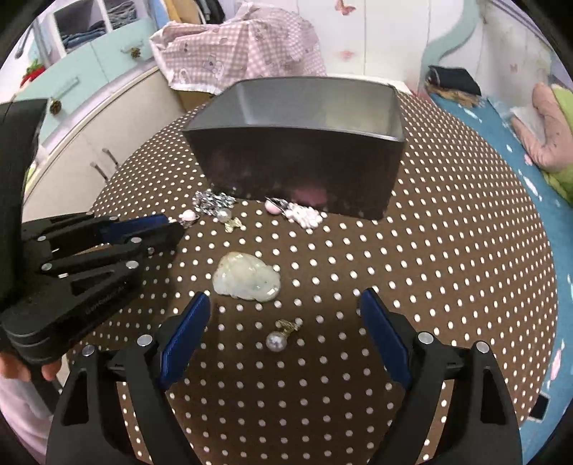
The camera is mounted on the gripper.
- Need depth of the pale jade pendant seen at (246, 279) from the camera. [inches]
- 5.2 inches from the camera.
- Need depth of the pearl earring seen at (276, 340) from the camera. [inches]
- 4.4 inches from the camera.
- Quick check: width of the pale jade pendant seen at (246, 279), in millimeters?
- Somewhere near 28 millimeters.
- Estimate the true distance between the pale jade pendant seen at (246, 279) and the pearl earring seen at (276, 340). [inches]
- 1.6 inches or so.
